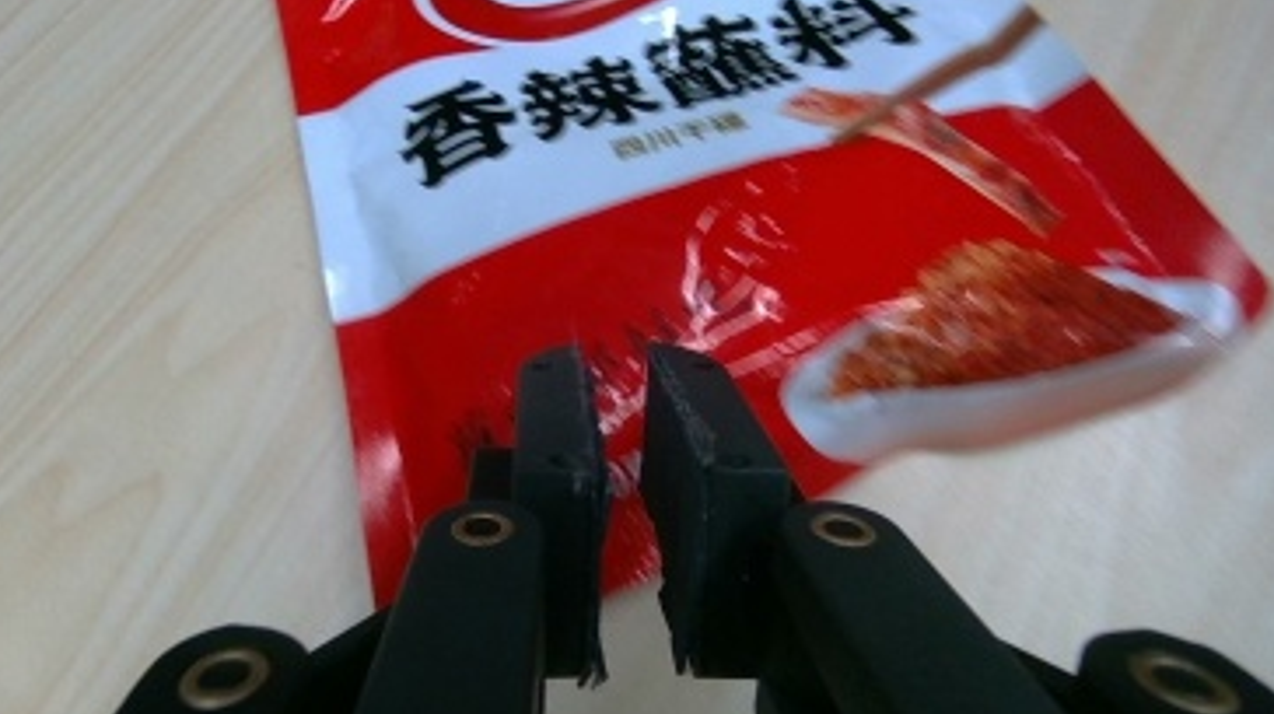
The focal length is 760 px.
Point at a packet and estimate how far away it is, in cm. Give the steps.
Pixel: (764, 152)
Edges: (327, 283), (1149, 147)
Apparent size = √((1149 - 327)² + (283 - 147)²) = 833 px
True size ≈ 16.2 cm
Distance = focal length · true size / apparent size = 760 · 16.2 / 833 = 14.8 cm
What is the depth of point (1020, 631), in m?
0.126
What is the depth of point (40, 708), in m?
0.142
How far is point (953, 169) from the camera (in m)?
0.137
